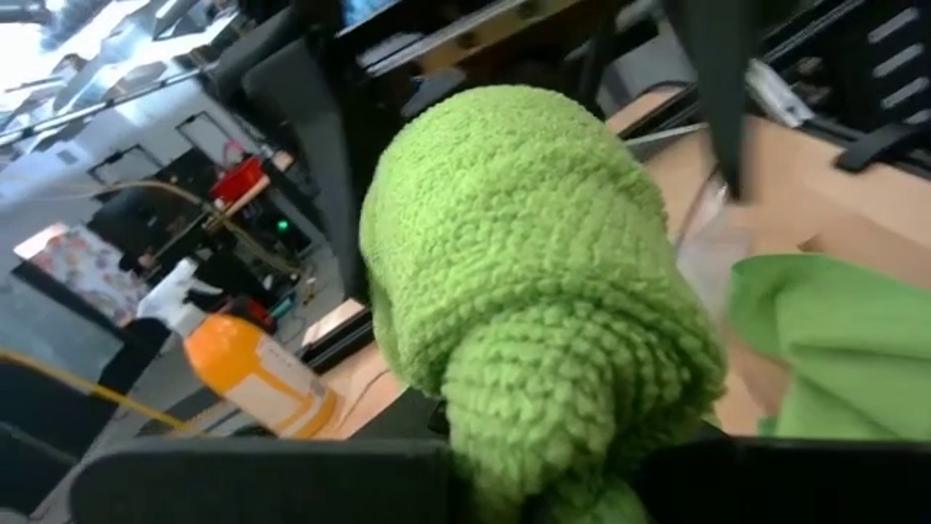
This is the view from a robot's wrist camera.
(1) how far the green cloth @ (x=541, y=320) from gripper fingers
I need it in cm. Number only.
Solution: 4.6
